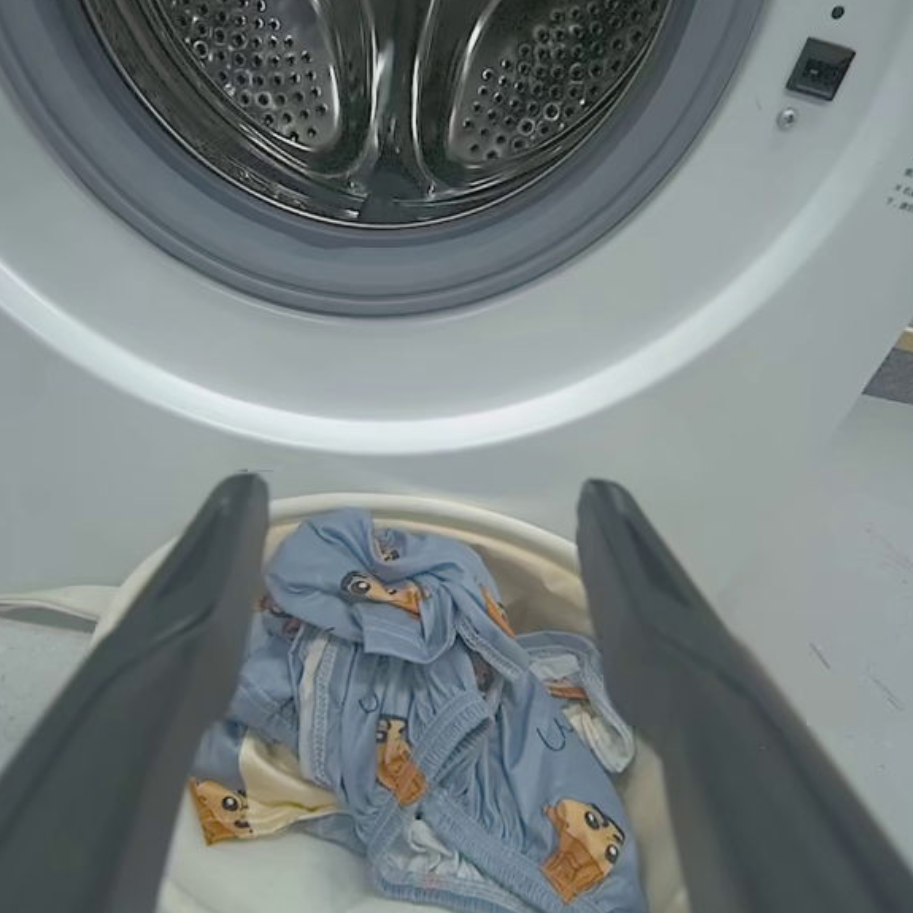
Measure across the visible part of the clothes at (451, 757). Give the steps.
Physical size ≈ 13.8 cm
Endpoints: (400, 897), (504, 617)
Size in pixels = √((504 - 400)² + (897 - 617)²) = 299 px
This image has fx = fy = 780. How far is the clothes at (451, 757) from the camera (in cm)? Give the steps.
Distance from the camera = focal length · physical size / size in pixels = 780 · 13.8 / 299 = 36.0 cm
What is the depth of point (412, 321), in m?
0.419
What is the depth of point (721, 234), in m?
0.376
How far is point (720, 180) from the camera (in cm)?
36.1
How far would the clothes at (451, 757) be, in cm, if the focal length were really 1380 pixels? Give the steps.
Distance from the camera = focal length · physical size / size in pixels = 1380 · 13.8 / 299 = 63.7 cm
